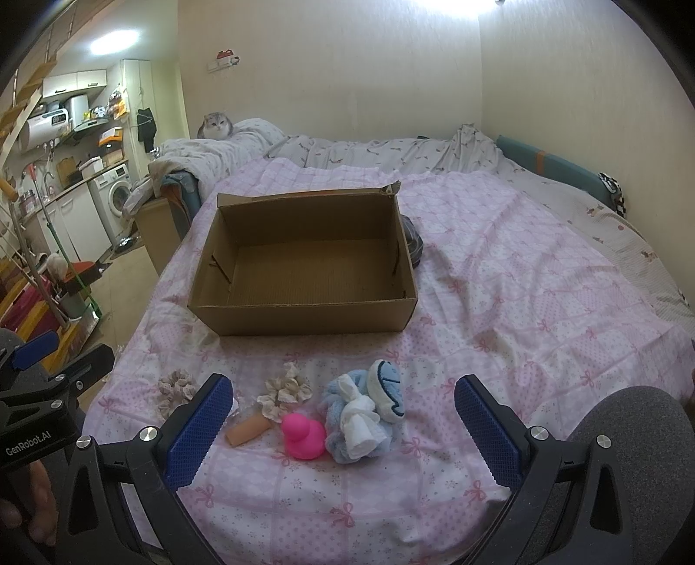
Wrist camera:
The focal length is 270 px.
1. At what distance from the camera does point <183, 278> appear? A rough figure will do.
In this image, the depth of point <183, 278> is roughly 0.47 m.
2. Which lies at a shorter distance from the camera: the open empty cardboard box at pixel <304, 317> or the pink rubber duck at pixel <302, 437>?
Comparing the open empty cardboard box at pixel <304, 317> with the pink rubber duck at pixel <302, 437>, the nearer to the camera is the pink rubber duck.
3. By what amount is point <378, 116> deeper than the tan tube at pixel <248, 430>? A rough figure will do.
In this image, point <378, 116> is behind the tan tube at pixel <248, 430> by roughly 1.21 m.
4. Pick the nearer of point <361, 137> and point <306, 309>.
Looking at point <361, 137> and point <306, 309>, what sits nearer the lens is point <306, 309>.
